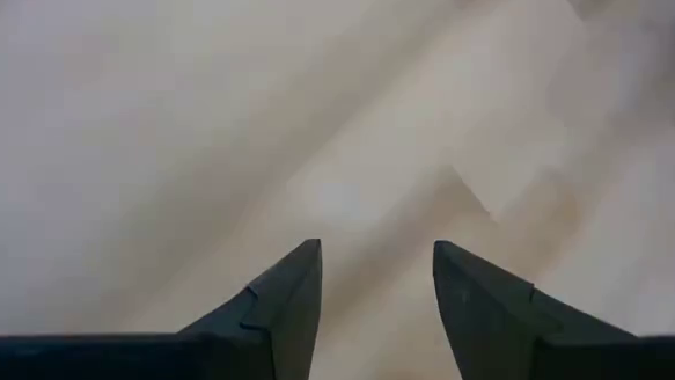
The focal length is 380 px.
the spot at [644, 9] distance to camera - 228 mm
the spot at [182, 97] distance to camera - 170 mm
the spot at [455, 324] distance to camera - 89 mm
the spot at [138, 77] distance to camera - 167 mm
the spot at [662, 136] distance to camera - 229 mm
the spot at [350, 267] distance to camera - 184 mm
